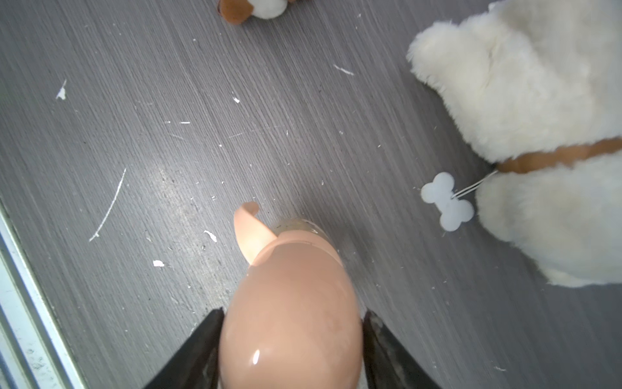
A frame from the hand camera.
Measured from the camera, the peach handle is 5.2in away.
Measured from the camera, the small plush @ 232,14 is 8.0in away.
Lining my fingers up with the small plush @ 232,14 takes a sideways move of 2.6in left.
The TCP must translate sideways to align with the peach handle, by 1.1in left.
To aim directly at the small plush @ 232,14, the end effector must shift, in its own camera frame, up.
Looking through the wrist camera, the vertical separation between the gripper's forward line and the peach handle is 0.3in up.
